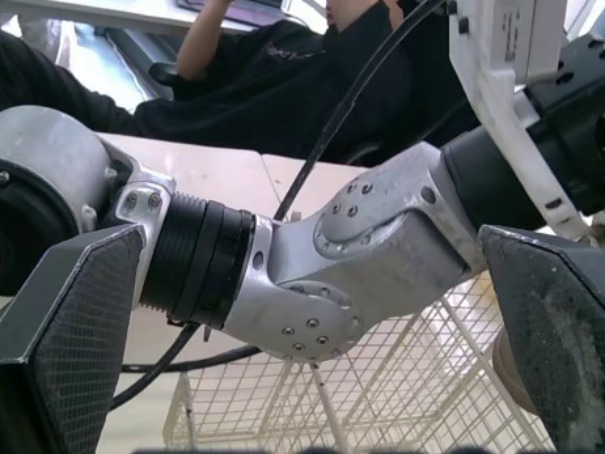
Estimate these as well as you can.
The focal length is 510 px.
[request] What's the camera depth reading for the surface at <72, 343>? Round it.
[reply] 0.07 meters.
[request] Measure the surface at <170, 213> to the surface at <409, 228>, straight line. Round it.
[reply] 0.10 meters.
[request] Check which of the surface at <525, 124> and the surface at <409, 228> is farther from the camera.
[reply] The surface at <409, 228>.
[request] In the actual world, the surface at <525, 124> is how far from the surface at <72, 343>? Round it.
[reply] 0.16 meters.
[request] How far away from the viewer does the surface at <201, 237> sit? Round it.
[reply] 0.22 meters.
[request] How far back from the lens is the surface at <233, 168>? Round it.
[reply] 0.68 meters.
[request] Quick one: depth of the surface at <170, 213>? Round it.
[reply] 0.22 meters.
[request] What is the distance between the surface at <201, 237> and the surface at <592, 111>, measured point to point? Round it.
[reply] 0.15 meters.
